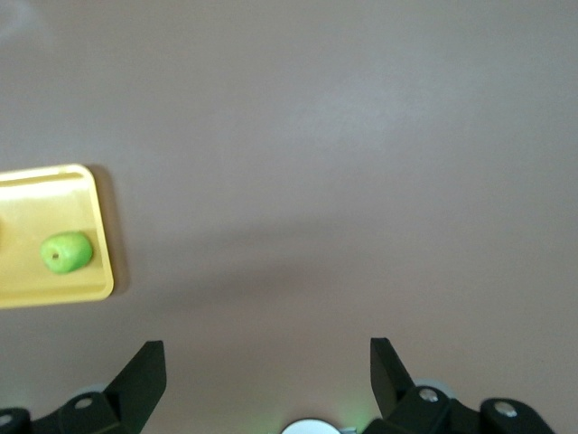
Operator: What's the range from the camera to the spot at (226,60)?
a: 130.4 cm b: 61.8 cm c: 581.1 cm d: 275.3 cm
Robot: b
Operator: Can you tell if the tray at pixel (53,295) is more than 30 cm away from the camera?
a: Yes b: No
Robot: a
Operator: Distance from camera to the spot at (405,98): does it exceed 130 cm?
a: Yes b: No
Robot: b
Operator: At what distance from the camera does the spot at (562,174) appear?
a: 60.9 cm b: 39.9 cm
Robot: a
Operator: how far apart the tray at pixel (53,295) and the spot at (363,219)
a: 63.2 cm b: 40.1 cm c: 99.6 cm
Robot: a
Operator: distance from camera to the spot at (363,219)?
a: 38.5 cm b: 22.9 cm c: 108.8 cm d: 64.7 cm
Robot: d
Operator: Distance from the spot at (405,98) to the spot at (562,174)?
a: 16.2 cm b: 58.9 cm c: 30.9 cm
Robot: c
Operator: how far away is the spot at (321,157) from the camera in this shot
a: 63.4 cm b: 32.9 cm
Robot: a
